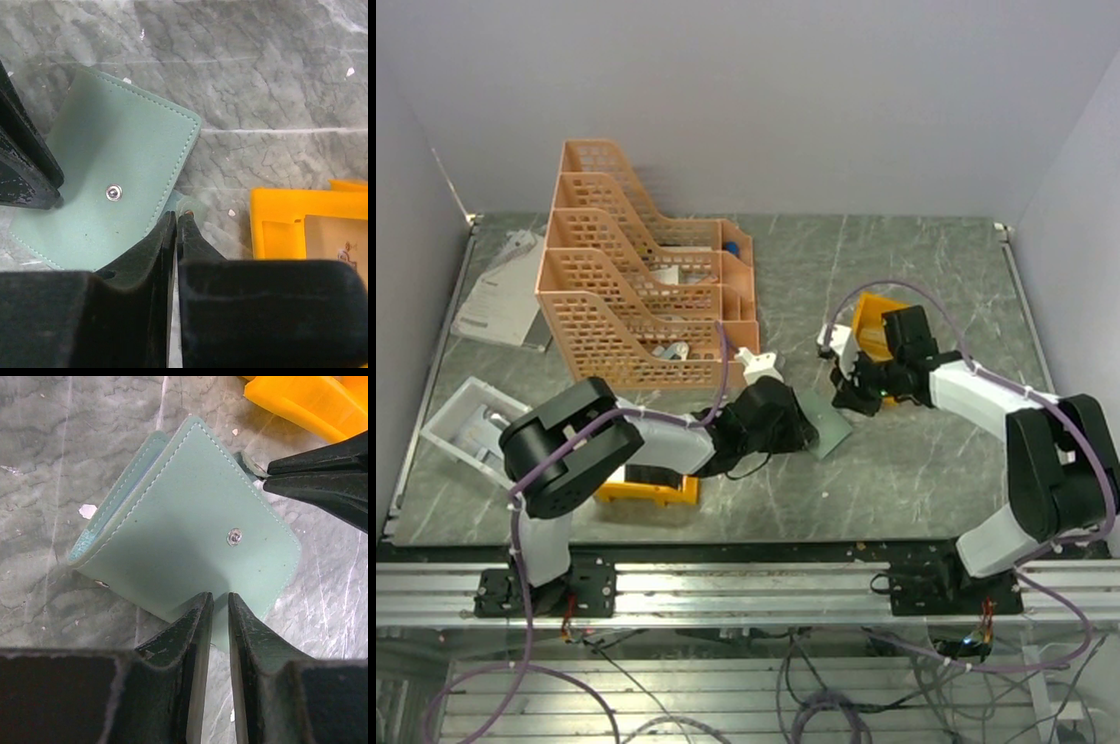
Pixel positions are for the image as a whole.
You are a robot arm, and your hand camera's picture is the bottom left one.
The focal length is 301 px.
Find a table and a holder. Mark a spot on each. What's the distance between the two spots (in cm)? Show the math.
Table: at (38, 468), depth ≈ 11.4 cm
Holder: at (199, 529), depth ≈ 13.4 cm
Offset across the image ≈ 6.4 cm
Depth offset = 13.4 - 11.4 = 2.0 cm
Straight-line distance = √(offset across the image² + depth offset²) = √(6.4² + 2.0²) = 6.7 cm
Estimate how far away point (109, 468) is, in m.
0.13
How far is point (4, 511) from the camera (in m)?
0.11
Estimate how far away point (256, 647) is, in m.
0.08
